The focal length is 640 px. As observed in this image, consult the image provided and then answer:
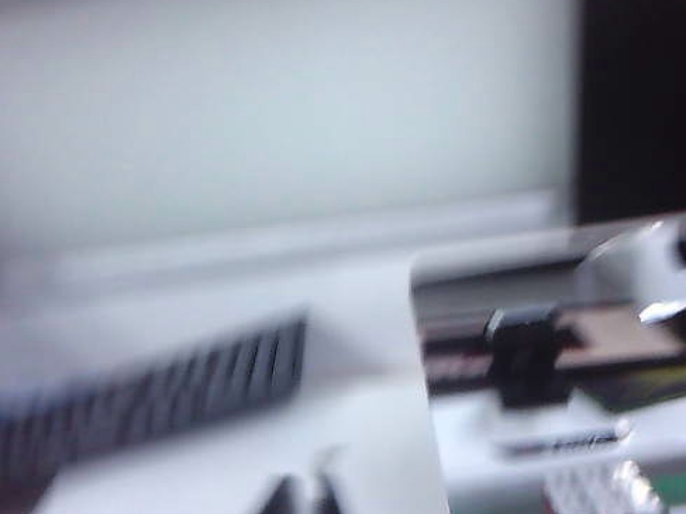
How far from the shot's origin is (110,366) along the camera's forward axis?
71.2cm

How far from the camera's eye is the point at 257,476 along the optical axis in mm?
499

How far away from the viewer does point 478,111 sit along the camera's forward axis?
563 mm

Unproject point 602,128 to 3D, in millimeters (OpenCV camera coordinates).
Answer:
(190, -94, 460)

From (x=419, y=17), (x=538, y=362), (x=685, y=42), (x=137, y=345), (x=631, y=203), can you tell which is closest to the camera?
(x=538, y=362)

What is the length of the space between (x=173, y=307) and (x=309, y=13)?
322 millimetres

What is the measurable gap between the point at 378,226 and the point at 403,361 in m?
0.144

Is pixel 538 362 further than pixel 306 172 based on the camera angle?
No

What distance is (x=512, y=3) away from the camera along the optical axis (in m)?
0.519

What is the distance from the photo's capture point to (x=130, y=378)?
0.650m

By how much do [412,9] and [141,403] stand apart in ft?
1.364

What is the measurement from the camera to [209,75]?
58.5cm

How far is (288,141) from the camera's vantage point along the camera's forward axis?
0.602 m

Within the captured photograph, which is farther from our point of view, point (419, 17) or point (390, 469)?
point (419, 17)

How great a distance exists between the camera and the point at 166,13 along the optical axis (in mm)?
566

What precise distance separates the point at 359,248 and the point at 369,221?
0.107 ft

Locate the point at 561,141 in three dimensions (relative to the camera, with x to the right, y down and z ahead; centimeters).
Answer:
(19.5, -10.3, 56.2)
